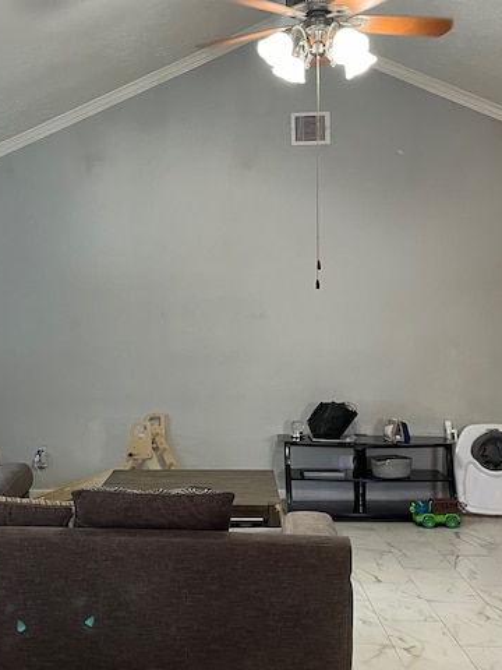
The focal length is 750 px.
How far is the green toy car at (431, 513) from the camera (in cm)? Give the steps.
Endpoints: (409, 513), (460, 513)
Physical span ~ 35.1 cm
Span in pixels = 460 - 409 = 51 px
Distance = focal length * physical span / span in pixels = 750 * 35.1 / 51 = 516.2 cm
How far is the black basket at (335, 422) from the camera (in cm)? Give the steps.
Endpoints: (308, 417), (356, 417)
Physical span ~ 34.8 cm
Span in pixels = 356 - 308 = 48 px
Distance = focal length * physical span / span in pixels = 750 * 34.8 / 48 = 543.7 cm
